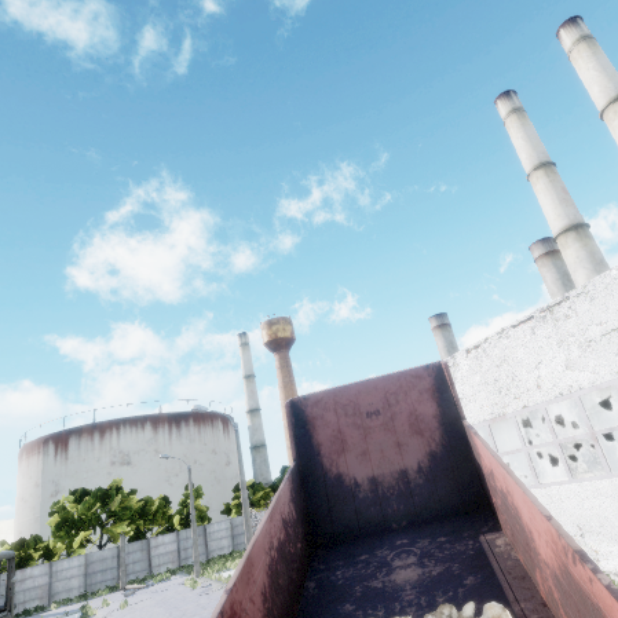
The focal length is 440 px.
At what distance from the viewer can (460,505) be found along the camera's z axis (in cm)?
714

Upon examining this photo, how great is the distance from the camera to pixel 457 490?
23.8ft

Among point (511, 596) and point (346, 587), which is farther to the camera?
point (346, 587)

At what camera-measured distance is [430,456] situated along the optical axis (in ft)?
24.8

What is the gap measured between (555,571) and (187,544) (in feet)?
177

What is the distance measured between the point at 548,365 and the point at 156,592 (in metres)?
34.7

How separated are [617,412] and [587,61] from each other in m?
25.6

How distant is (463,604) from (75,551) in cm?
5993

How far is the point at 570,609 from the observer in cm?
376

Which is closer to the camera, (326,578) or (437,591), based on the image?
(437,591)

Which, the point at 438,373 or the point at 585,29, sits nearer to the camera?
the point at 438,373

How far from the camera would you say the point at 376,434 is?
794 cm

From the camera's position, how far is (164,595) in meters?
32.3

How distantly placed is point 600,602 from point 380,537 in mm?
4519

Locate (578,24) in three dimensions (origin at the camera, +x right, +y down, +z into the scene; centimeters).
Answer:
(2076, -2180, 3187)

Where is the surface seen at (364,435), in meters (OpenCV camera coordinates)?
(1.03, 2.31, 7.98)

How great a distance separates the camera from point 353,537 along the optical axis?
7.31m

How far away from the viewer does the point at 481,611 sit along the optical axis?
15.8 ft

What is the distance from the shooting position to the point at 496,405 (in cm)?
1550

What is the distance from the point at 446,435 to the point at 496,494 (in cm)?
170

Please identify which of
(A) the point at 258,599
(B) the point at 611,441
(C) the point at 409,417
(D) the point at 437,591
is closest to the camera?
(A) the point at 258,599

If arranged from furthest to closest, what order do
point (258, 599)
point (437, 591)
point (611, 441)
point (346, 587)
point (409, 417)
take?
point (611, 441) > point (409, 417) > point (346, 587) > point (437, 591) > point (258, 599)

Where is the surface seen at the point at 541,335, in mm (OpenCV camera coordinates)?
(7600, 870, 13744)
